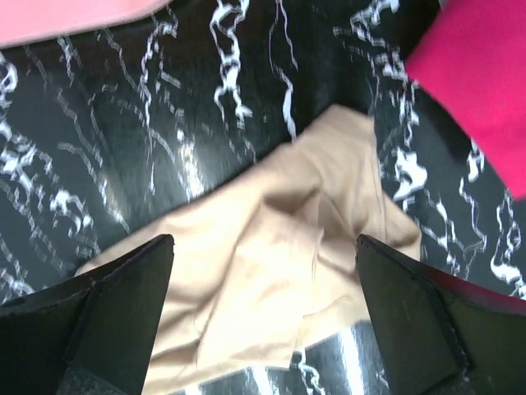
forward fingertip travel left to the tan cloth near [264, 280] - 5.7 cm.
